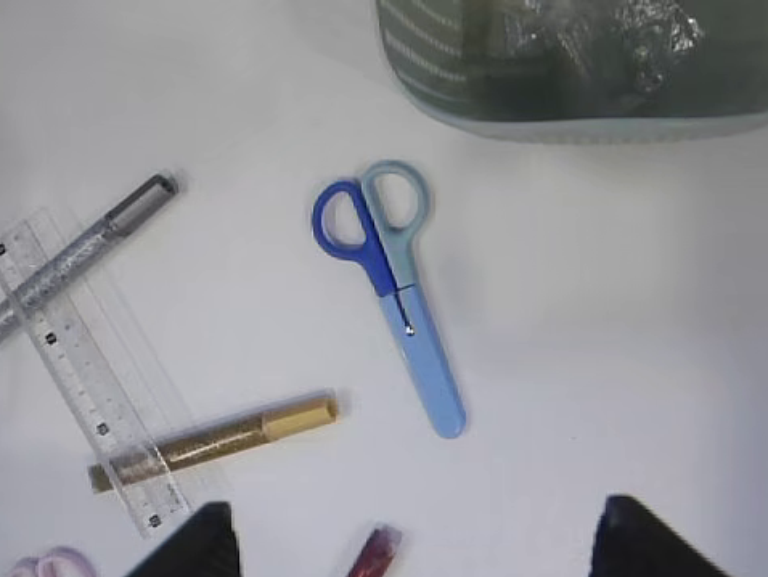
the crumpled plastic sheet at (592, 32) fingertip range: 0.247 metres
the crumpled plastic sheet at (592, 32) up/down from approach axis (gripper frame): up: 0.060 metres
